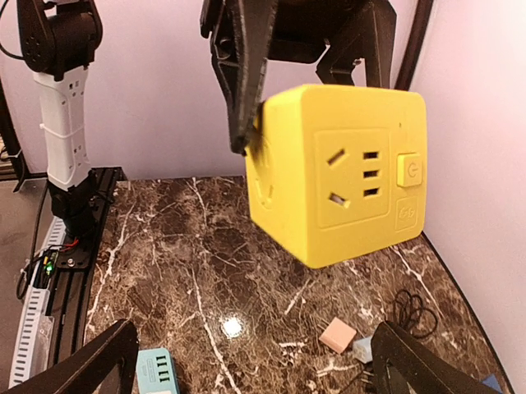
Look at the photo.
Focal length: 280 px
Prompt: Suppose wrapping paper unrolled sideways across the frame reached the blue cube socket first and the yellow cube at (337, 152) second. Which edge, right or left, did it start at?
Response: left

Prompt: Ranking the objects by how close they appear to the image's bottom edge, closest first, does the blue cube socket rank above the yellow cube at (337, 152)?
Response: yes

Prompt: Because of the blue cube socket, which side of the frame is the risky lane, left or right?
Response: left

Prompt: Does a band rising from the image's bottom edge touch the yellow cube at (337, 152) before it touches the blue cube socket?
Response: no

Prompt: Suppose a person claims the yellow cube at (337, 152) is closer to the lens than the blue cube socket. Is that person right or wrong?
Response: right

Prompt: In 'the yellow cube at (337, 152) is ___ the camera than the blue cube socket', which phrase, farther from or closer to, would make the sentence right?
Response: closer to

